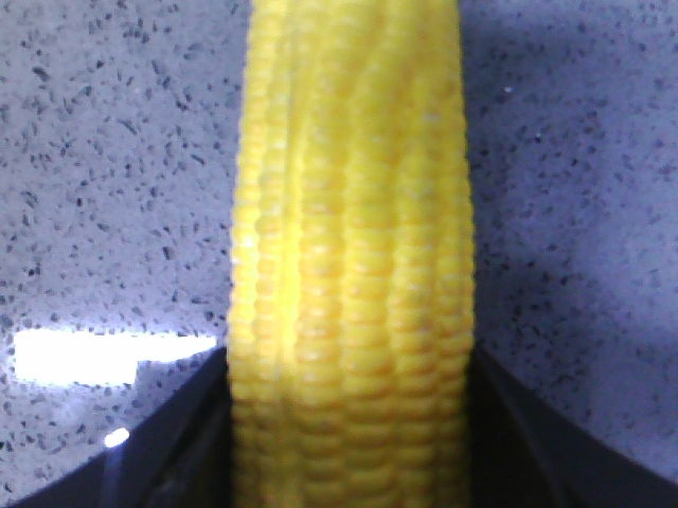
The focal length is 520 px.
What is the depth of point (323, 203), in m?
0.08
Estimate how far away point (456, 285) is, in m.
0.09
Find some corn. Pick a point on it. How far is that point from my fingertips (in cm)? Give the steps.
Where the fingertips would meet: pixel (349, 384), depth ≈ 11.7 cm
Corn: pixel (352, 311), depth ≈ 8.0 cm
Ahead = object depth - fingertip depth = 8.0 - 11.7 = -3.7 cm
Right of the fingertips ≈ 0.0 cm
Down from the fingertips ≈ -2.1 cm
Total distance = √(ahead² + right² + down²) = √((-3.7)² + 0.0² + (-2.1)²) = 4.3 cm
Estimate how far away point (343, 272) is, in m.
0.08
